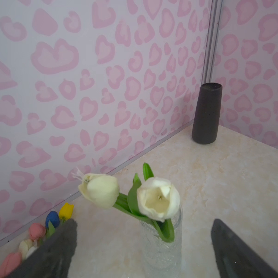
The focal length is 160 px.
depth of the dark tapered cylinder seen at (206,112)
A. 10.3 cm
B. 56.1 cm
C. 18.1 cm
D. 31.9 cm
B

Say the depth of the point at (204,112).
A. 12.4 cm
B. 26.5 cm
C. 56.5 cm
C

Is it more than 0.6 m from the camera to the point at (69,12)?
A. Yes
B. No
B

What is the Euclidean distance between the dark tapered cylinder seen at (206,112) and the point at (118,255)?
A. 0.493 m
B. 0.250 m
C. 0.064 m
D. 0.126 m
A

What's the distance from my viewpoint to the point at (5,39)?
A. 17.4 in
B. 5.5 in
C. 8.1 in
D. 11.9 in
D

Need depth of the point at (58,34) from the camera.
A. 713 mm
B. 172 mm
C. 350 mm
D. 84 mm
C

